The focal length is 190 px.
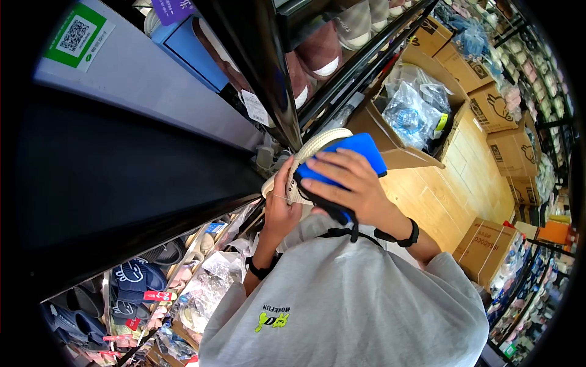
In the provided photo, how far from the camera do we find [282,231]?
0.368 meters

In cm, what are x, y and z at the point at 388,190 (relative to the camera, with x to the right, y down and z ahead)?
(79.1, 4.5, 151.7)

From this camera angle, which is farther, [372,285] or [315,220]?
[315,220]

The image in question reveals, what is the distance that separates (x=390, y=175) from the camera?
1.500m

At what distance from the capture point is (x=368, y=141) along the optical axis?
0.978 feet

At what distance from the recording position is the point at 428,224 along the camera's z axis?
150.3 cm

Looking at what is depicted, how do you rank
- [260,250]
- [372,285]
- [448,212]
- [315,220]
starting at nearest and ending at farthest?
[372,285], [260,250], [315,220], [448,212]

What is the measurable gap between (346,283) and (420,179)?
166.0 cm

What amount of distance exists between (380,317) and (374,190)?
0.190 m

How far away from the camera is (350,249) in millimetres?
353

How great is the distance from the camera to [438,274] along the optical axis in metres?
0.269

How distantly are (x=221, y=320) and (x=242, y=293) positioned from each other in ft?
0.384

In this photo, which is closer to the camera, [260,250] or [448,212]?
[260,250]

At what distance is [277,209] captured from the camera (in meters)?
0.333

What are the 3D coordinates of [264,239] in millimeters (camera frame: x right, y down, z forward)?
(-74, 116, 384)

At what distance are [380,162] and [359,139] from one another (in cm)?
5.5

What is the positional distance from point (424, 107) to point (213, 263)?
126.1 cm

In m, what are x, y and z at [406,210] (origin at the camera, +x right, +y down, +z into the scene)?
(0.994, 0.235, 1.526)

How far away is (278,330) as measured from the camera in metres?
0.196

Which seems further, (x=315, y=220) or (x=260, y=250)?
(x=315, y=220)

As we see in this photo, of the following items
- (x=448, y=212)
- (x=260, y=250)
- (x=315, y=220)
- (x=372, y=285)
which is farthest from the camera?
(x=448, y=212)

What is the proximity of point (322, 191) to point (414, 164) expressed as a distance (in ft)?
2.742

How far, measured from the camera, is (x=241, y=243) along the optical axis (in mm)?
751
